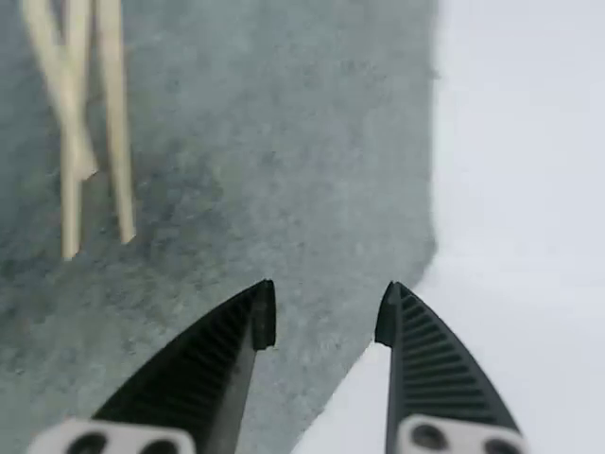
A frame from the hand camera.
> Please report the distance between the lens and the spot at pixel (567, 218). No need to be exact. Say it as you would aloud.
sixteen inches
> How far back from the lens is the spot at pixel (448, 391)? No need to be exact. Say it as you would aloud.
three inches
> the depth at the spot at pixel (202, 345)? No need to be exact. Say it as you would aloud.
four inches
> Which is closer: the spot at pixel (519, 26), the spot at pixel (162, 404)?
the spot at pixel (162, 404)
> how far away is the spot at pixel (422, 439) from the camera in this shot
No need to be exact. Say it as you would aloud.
three inches
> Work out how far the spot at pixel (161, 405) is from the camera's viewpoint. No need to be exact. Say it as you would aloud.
three inches
